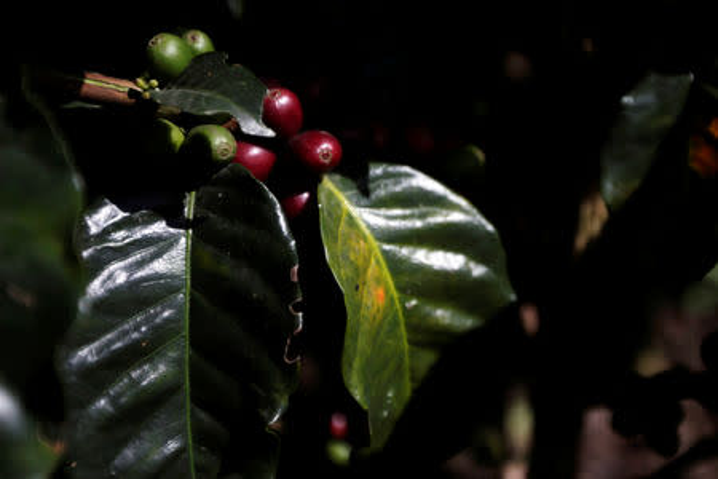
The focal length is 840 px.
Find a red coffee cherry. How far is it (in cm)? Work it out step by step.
Pixel: (316, 149)
Endpoints: (291, 139), (340, 160)
Span in pixels = √((340 − 291)² + (160 − 139)²) = 53 px
True span ≈ 1.6 cm
Distance from the camera = focal length × true span ÷ span in pixels = 840 × 1.6 ÷ 53 = 25.4 cm
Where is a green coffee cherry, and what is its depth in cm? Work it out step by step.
Pixel: (211, 142)
Endpoints: (187, 138), (235, 149)
Span in pixels = √((235 − 187)² + (149 − 138)²) = 49 px
True span ≈ 1.3 cm
Distance from the camera = focal length × true span ÷ span in pixels = 840 × 1.3 ÷ 49 = 22.3 cm
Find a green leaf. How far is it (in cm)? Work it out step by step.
Pixel: (406, 278)
Endpoints: (380, 444), (412, 170)
Span in pixels = √((412 − 380)² + (444 − 170)²) = 276 px
True span ≈ 8.6 cm
Distance from the camera = focal length × true span ÷ span in pixels = 840 × 8.6 ÷ 276 = 26.2 cm
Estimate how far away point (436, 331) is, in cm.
26.1
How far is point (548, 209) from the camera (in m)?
0.334
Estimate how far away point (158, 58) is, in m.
0.230
